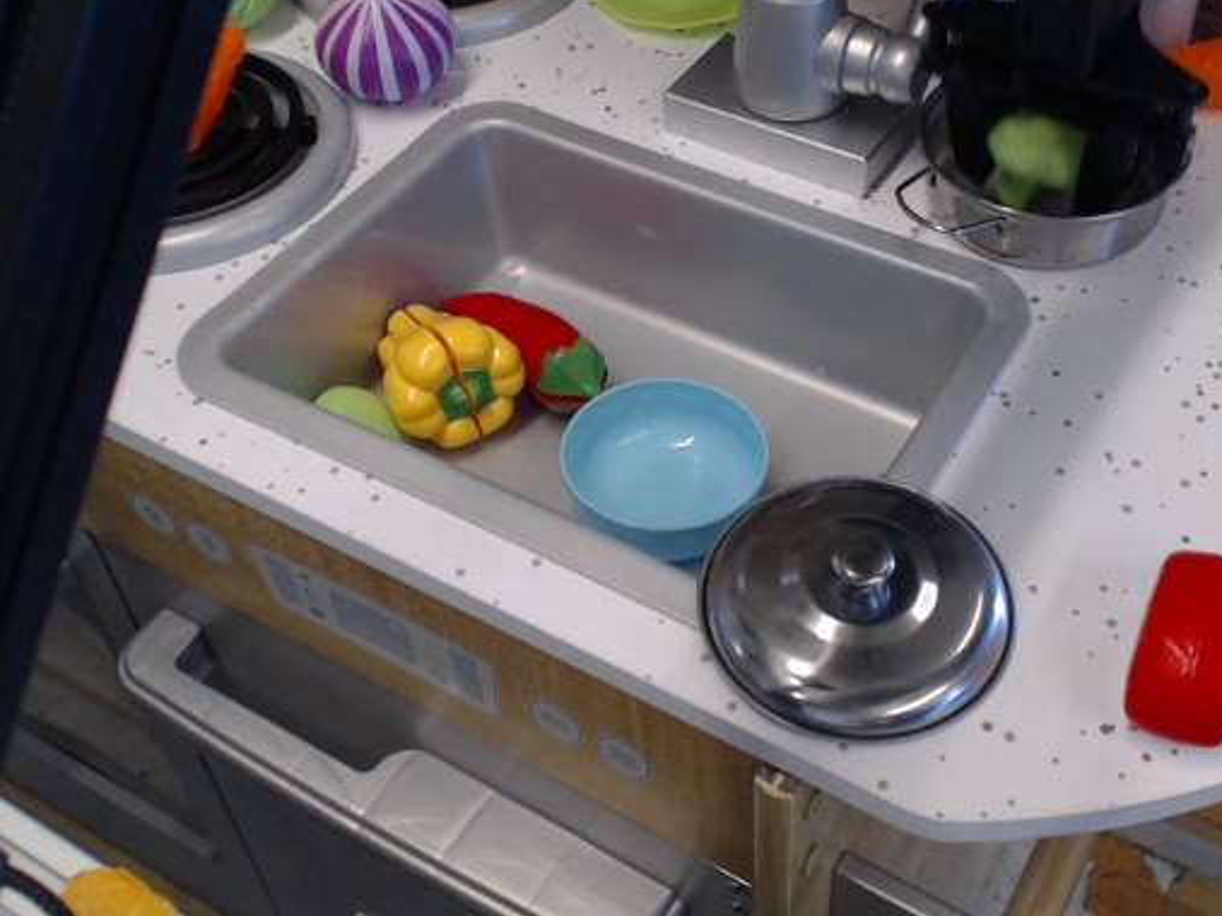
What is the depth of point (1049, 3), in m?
0.470
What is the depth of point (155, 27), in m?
0.161
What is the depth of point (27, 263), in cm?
15.9
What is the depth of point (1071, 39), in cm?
47.6
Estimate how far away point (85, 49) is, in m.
0.155
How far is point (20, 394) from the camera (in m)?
0.165
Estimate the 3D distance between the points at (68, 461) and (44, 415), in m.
0.008
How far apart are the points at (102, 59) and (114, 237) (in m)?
0.021
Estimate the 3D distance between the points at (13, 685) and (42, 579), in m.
0.015
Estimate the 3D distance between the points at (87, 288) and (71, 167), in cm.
1.5
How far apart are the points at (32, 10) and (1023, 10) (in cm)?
37.0
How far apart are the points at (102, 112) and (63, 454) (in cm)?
4.2
